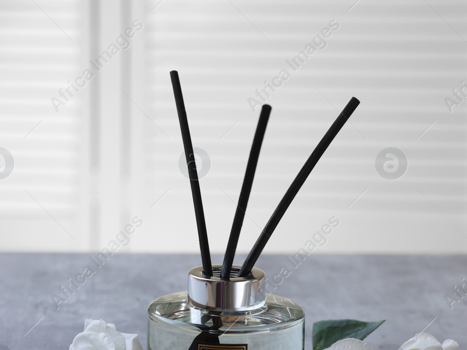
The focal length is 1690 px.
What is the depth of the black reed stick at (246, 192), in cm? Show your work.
Edges: (267, 104), (223, 279)
True size: about 10.0 cm
Size in the image = sqrt((267 - 223)^2 + (279 - 104)^2) = 180 px
Depth = focal length * true size / size in the image = 1690 * 10.0 / 180 = 93.9 cm
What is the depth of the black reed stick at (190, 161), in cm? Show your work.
Edges: (174, 70), (209, 277)
True size: about 11.8 cm
Size in the image = sqrt((209 - 174)^2 + (277 - 70)^2) = 210 px
Depth = focal length * true size / size in the image = 1690 * 11.8 / 210 = 95.0 cm
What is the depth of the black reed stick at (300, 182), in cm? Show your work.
Edges: (354, 97), (239, 277)
True size: about 11.9 cm
Size in the image = sqrt((354 - 239)^2 + (277 - 97)^2) = 214 px
Depth = focal length * true size / size in the image = 1690 * 11.9 / 214 = 94.0 cm
